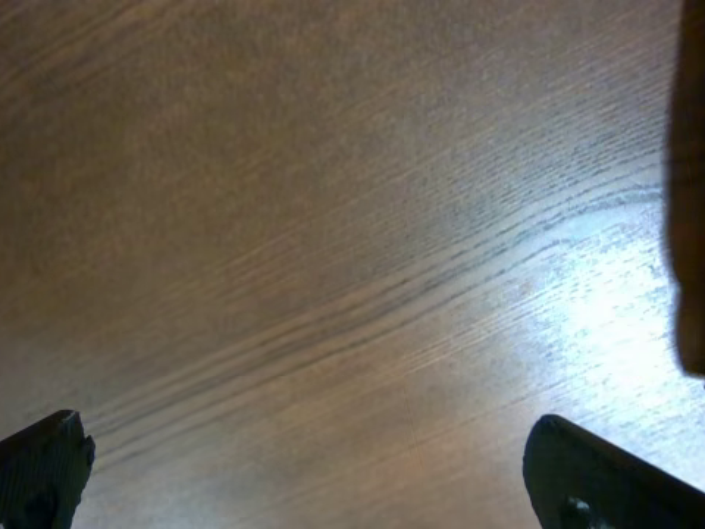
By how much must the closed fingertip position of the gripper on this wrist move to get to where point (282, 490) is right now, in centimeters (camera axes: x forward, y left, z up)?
(17.4, 3.0, -9.4)

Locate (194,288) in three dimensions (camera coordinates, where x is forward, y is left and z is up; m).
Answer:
(0.224, 0.076, -0.012)

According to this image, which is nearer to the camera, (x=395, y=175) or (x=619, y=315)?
(x=395, y=175)

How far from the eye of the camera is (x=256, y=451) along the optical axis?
258 millimetres

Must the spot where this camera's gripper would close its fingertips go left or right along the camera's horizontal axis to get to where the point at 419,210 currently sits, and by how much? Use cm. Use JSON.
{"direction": "right", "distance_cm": 4.0}

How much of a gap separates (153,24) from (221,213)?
82 mm

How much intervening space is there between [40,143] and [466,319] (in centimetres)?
21.5

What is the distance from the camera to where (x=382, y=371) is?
9.87 inches

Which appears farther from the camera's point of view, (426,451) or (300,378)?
(426,451)

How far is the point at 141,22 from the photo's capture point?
0.607ft

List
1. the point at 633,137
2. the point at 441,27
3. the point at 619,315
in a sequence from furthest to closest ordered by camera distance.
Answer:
the point at 619,315
the point at 633,137
the point at 441,27

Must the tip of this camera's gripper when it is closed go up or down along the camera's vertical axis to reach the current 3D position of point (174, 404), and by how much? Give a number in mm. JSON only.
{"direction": "down", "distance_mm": 39}

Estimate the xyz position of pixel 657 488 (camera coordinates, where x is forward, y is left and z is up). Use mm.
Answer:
(68, -41, -30)

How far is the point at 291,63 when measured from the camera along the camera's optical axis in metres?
0.20

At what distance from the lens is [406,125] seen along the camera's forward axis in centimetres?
21.2

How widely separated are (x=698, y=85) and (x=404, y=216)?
13.9cm

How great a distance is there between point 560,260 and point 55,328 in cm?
25.0

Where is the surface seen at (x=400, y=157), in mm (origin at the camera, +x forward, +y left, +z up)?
(216, -21, 48)

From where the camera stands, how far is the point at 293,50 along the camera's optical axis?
196 millimetres

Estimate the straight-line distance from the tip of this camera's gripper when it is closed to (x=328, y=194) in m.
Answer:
0.14

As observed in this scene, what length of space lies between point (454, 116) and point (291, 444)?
0.612 ft

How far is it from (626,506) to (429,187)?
0.17m

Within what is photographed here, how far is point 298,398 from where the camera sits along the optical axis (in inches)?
9.84

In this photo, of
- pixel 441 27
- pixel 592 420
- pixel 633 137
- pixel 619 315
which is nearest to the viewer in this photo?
pixel 441 27

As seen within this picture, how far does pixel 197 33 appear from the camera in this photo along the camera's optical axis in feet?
0.62

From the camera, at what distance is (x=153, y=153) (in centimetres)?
20.1

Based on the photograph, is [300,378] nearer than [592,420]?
Yes
